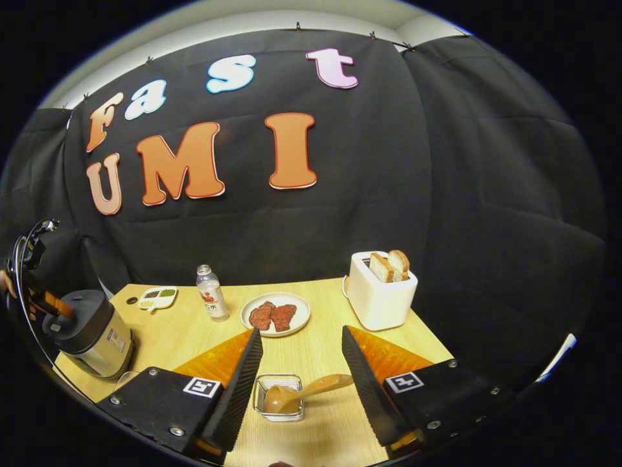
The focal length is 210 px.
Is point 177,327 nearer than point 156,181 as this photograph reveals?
Yes

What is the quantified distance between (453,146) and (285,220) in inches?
28.21

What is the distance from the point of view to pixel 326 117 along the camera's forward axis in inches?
24.23

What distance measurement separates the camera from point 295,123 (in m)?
0.606

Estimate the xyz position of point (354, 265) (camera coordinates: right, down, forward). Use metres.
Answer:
(0.120, 0.098, 0.552)

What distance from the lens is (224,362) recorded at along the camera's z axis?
86 mm

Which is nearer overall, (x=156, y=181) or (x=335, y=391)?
(x=335, y=391)

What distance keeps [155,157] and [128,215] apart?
0.308 m

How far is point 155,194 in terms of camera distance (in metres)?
0.606

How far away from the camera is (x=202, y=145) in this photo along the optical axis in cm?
58.3

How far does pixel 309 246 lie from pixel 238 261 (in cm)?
27.4

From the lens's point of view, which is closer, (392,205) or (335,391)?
(335,391)

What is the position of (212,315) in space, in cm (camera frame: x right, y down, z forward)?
(-27.9, 26.8, 50.7)

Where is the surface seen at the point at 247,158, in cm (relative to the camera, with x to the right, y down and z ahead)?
(-20.5, -28.2, 62.5)

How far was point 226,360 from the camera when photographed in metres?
0.089

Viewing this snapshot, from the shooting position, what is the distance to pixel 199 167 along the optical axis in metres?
0.609

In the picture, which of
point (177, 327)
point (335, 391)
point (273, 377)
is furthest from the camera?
point (177, 327)

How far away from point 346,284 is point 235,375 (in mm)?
669

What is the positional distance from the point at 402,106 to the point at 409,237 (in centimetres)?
61.5

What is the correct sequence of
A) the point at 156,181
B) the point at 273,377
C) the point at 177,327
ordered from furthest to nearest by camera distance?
the point at 156,181 > the point at 177,327 > the point at 273,377

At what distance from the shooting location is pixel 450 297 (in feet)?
2.059

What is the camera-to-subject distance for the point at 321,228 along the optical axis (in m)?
0.731

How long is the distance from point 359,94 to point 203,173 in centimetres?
66.1
